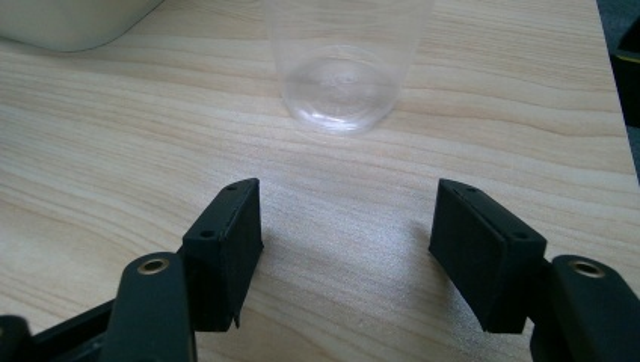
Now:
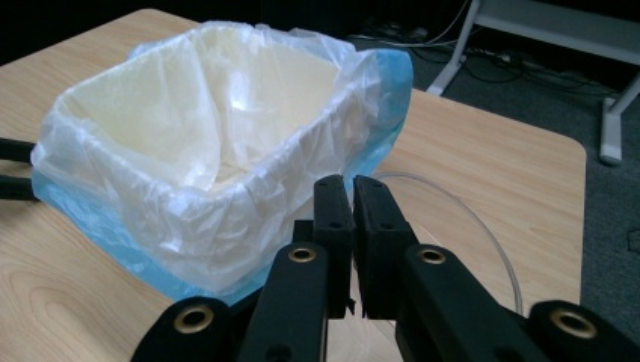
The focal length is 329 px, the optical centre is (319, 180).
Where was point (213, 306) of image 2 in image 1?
on the gripper
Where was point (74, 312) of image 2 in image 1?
out of view
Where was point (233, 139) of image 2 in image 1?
out of view
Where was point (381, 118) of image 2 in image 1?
out of view
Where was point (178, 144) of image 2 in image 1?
out of view
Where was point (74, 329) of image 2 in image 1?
out of view
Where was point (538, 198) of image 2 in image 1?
out of view
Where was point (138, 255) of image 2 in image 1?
out of view
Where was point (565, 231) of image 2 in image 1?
out of view
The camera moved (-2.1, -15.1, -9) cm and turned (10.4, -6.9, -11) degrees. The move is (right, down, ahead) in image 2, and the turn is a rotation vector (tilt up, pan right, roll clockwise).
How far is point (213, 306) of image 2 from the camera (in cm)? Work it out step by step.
Same point in image 1: it moves with the camera, so can't triangulate
Depth ≈ 5.8 cm
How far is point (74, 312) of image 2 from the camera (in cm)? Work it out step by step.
Same point in image 1: out of view, so can't triangulate
Depth ≈ 26.2 cm
